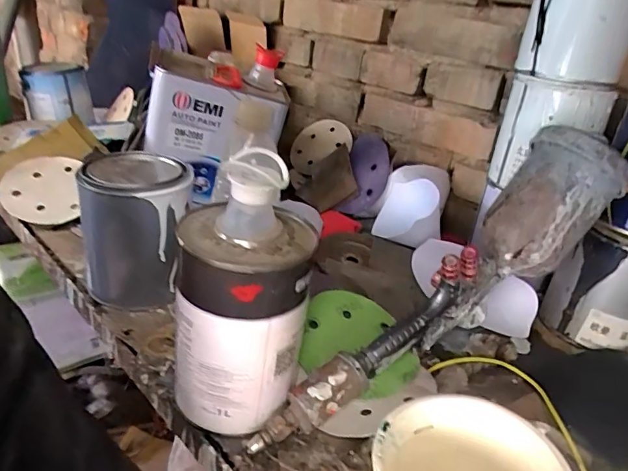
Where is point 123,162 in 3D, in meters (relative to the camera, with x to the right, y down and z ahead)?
(-0.194, -0.074, 0.482)

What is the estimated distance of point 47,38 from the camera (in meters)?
1.614

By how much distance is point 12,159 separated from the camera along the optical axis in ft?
2.075

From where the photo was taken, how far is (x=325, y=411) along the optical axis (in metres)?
0.360

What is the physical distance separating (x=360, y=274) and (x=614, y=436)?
0.285 meters

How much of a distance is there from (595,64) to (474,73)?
0.670 feet

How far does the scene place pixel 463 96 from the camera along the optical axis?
0.695 meters

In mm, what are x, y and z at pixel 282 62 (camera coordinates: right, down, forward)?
(-65, -358, 981)

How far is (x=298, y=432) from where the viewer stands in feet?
1.194

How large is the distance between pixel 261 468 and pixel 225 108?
0.418m

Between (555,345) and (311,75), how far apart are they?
0.653 metres

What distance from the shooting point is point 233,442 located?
359mm

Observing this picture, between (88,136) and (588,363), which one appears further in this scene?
(88,136)

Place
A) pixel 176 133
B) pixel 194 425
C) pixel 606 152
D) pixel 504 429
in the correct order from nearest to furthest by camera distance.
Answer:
pixel 504 429, pixel 194 425, pixel 606 152, pixel 176 133

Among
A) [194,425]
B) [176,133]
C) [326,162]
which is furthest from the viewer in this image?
[326,162]

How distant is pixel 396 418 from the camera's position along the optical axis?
0.256m

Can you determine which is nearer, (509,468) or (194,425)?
(509,468)

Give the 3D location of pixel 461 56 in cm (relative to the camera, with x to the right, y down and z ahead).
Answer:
(21.1, -25.6, 67.9)

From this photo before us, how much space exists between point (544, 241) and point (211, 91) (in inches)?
16.11

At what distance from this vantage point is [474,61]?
0.665 metres

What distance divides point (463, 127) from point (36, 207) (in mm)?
605

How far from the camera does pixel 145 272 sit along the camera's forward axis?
0.485 m

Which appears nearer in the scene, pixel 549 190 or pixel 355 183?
pixel 549 190
